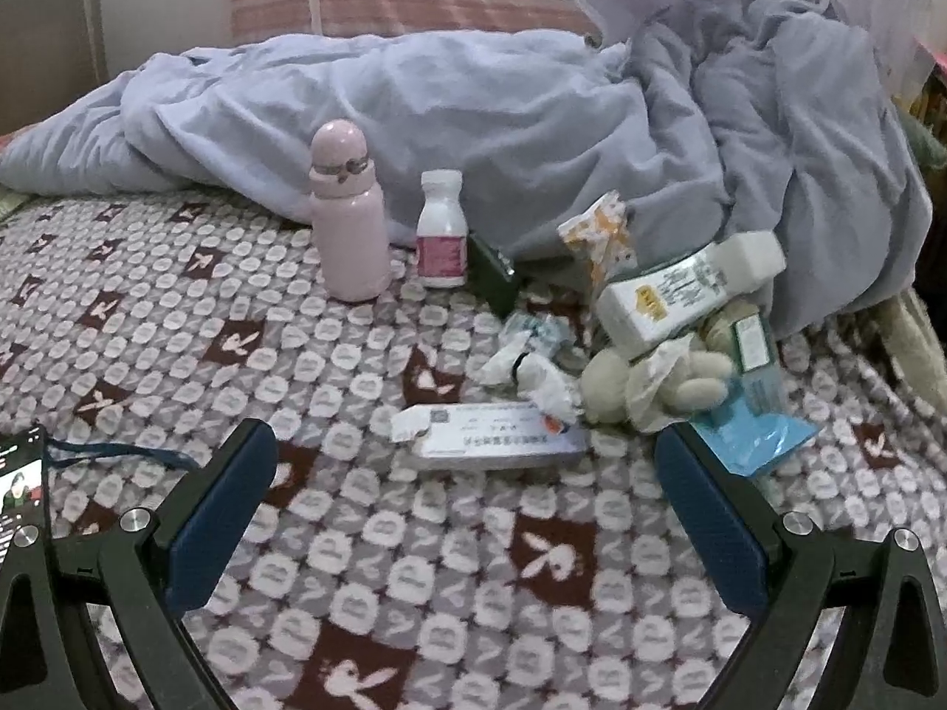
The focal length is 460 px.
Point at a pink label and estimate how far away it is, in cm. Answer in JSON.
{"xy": [441, 255], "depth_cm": 41.7}
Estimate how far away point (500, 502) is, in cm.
26.2
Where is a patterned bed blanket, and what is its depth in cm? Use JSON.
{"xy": [392, 621], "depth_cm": 19.3}
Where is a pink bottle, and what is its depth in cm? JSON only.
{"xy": [351, 238], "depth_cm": 38.7}
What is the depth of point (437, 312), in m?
0.420
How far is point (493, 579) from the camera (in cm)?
21.7
